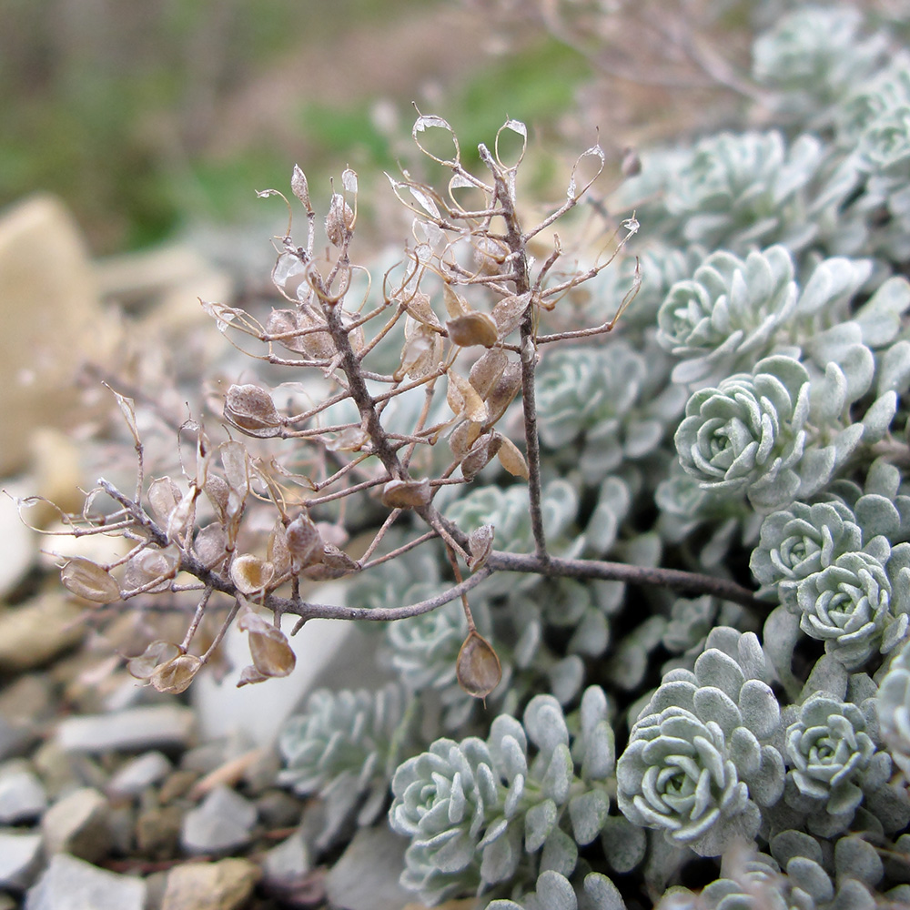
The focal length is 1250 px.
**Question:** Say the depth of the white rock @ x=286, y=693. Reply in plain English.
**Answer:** 0.149 m or so.

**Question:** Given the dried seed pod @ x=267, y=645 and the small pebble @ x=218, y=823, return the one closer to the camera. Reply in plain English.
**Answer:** The dried seed pod is closer.

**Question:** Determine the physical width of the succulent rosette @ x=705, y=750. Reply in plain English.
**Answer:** About 0.013 m.

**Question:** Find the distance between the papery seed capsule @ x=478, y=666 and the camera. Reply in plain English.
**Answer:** It's 0.104 m away.

